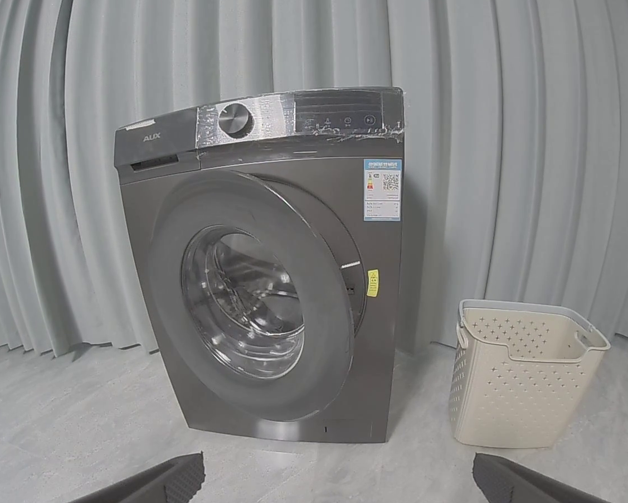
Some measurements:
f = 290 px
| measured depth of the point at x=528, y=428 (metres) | 0.547 |
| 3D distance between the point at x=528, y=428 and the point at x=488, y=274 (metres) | 0.625 |
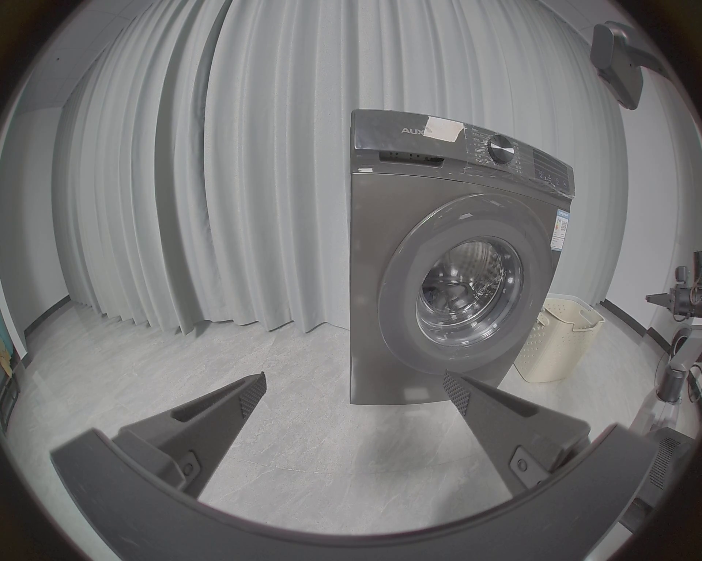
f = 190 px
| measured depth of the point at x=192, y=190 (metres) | 0.675 |
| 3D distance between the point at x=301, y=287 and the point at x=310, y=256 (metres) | 0.159 |
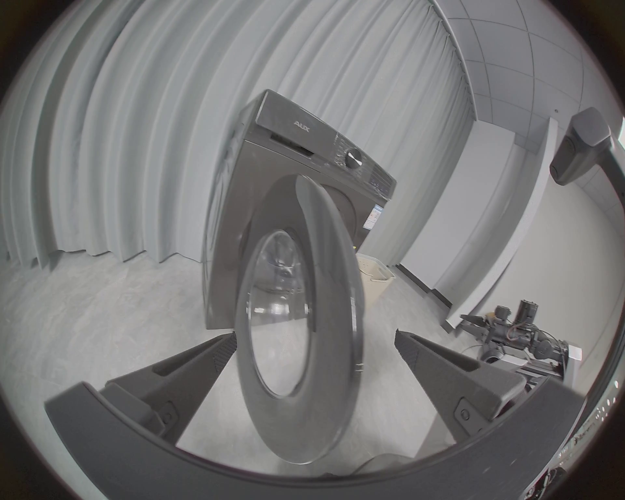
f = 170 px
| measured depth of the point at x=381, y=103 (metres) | 0.843 |
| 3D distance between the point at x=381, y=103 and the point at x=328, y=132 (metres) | 0.902 |
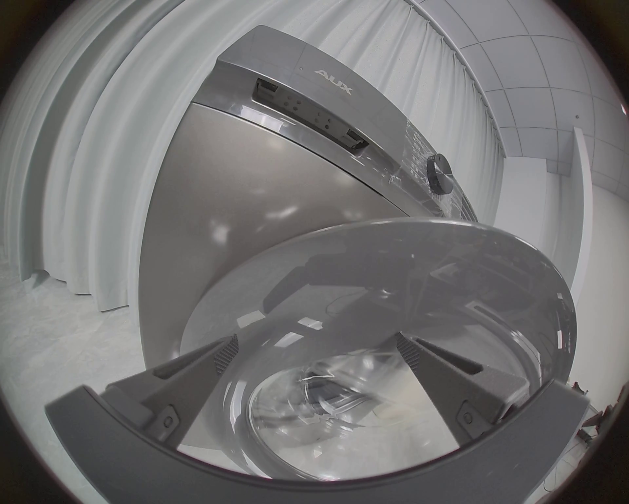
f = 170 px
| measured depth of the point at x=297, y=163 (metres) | 0.144 |
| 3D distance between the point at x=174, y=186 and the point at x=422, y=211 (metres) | 0.285 |
